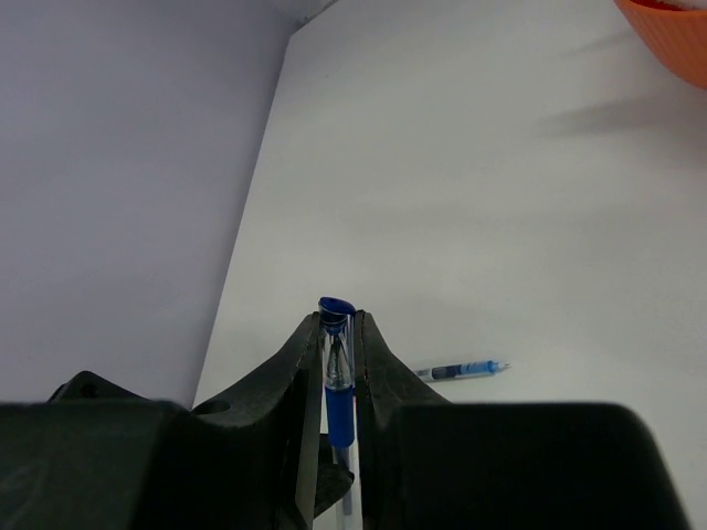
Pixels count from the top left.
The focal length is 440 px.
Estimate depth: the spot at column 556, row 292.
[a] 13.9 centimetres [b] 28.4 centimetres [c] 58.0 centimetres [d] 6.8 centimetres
[b] 28.4 centimetres
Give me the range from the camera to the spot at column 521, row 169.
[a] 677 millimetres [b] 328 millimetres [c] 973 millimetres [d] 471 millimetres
[b] 328 millimetres
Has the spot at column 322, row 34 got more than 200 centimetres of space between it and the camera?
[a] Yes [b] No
[b] No
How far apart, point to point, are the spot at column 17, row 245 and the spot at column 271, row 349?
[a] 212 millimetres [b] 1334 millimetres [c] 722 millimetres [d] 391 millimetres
[d] 391 millimetres
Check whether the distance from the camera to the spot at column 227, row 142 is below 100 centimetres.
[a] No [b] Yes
[b] Yes
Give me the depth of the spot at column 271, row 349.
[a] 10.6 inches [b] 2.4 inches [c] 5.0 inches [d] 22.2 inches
[d] 22.2 inches
